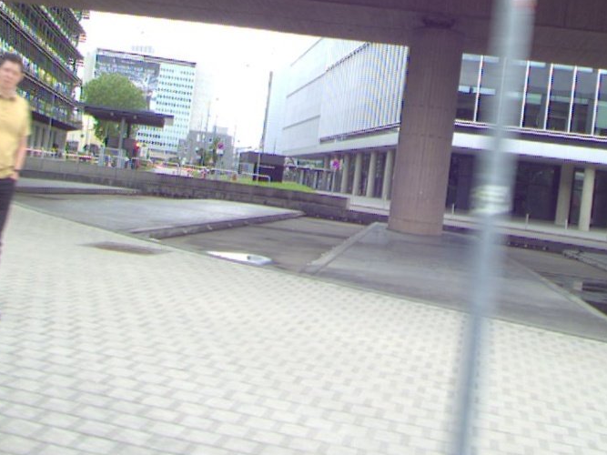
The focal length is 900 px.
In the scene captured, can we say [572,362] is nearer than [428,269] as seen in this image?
Yes

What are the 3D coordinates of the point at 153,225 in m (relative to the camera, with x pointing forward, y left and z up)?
(19.57, 3.21, 0.06)

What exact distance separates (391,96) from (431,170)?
43058 millimetres

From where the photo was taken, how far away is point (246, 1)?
33651 millimetres

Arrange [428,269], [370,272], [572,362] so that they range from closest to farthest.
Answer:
[572,362] → [370,272] → [428,269]

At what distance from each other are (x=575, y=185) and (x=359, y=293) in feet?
206

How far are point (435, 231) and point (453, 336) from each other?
78.9 feet

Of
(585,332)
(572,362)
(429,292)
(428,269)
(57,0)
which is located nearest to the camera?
(572,362)

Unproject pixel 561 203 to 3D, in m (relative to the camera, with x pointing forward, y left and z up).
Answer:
(65.78, -19.14, 1.70)

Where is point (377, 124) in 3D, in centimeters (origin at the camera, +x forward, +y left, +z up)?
(7876, -662, 877)

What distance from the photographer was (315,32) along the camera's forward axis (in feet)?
124

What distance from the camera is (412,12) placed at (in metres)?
31.8

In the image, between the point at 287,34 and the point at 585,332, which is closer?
the point at 585,332

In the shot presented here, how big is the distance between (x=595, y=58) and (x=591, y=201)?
28314 millimetres

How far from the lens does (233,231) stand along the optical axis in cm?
2480

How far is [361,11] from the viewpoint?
32750 mm

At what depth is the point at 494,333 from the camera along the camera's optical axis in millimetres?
8895

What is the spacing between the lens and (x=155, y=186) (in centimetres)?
4416

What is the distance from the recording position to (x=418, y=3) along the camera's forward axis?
3173 centimetres

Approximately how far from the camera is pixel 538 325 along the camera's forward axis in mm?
9670

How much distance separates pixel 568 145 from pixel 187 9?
33.9m

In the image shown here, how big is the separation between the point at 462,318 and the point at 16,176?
4.99m

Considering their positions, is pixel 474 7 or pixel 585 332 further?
pixel 474 7
